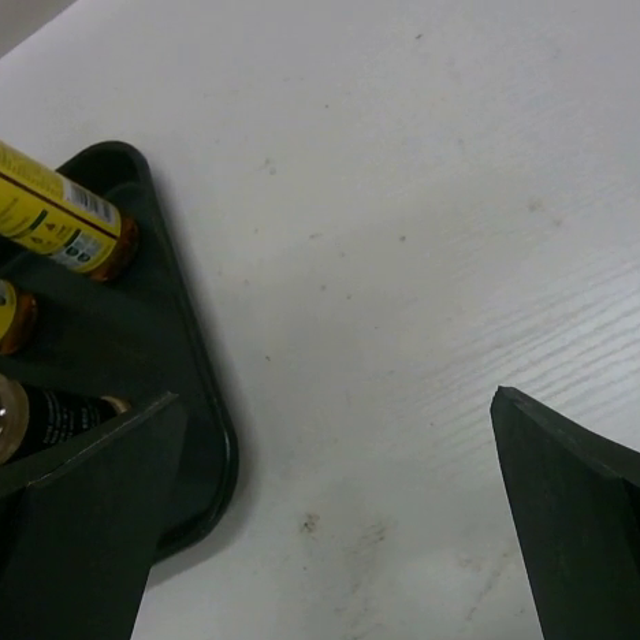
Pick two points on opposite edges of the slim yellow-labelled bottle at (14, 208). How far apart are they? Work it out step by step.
Physical size ~ 3.8 cm
Edge pixels: (1, 233), (39, 164)
Apparent size = sqrt((39 - 1)**2 + (233 - 164)**2) = 79 px
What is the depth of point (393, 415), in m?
0.236
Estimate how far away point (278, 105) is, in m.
0.309
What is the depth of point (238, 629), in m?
0.233
